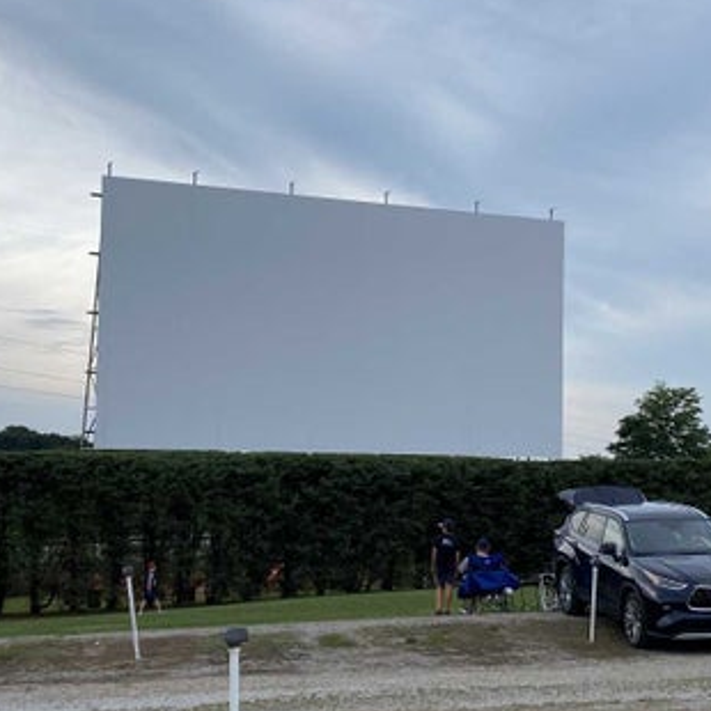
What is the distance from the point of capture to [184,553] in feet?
85.6

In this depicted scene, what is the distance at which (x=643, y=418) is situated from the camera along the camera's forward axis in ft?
187

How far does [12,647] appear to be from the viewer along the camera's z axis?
16.6 metres

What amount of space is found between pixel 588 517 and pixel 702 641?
2.77 m

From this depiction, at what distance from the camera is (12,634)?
19.5 meters

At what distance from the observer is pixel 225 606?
23.7 m

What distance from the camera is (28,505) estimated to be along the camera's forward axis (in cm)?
2488

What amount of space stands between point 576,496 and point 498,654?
15.0 ft

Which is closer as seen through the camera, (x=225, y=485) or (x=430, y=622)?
(x=430, y=622)

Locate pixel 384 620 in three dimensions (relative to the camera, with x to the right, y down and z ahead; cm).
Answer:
(42, 393, 1836)

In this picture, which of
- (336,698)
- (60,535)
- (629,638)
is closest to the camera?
(336,698)

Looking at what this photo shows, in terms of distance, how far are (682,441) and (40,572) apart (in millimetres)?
37805

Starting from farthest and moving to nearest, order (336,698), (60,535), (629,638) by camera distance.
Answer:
(60,535), (629,638), (336,698)

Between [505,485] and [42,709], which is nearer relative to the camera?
[42,709]

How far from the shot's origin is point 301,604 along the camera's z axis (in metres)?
22.2

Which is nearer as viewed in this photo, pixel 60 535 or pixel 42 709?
pixel 42 709

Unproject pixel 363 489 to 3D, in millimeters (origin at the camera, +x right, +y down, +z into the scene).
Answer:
(174, 2958, 27240)

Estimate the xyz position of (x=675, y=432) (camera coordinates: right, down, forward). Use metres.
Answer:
(14.52, 3.52, 56.47)

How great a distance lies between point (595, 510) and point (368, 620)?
12.3 ft

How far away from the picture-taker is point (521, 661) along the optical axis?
15070 mm

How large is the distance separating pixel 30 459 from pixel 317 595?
681 cm

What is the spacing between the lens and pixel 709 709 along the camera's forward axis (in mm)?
9728

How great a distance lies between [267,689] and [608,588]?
5438mm
